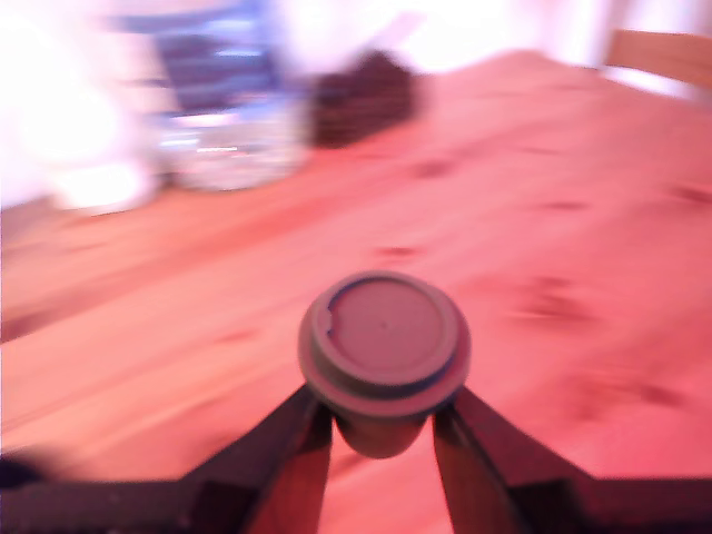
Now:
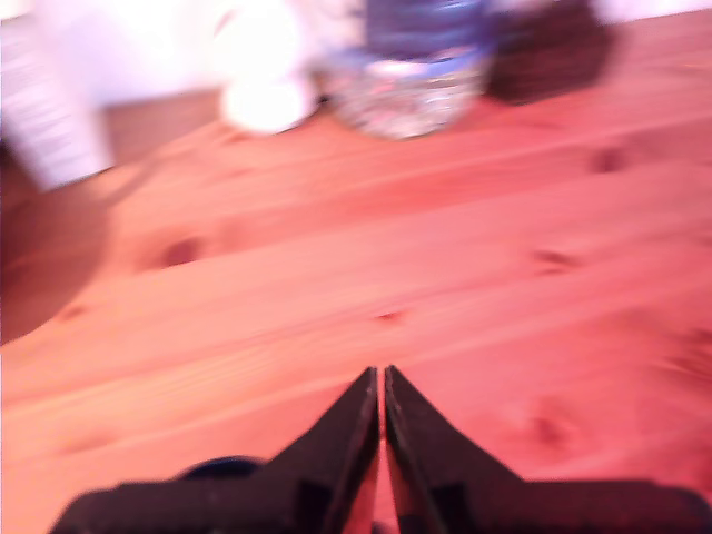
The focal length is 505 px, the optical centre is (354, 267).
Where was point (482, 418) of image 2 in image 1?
hidden
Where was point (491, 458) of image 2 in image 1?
on the gripper
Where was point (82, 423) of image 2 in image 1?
out of view
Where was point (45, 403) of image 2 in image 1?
out of view
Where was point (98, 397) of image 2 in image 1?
out of view
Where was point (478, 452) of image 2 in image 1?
on the gripper
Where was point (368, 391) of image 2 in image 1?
on the gripper
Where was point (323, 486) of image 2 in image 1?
on the gripper
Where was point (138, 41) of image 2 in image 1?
out of view
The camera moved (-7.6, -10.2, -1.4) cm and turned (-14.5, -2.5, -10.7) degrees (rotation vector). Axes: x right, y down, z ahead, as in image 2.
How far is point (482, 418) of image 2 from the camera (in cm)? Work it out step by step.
Match in image 1: hidden, so can't triangulate
Depth by eye ≈ 34.6 cm
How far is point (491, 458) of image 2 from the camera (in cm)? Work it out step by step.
Match in image 1: it moves with the camera, so can't triangulate
Depth by eye ≈ 8.6 cm
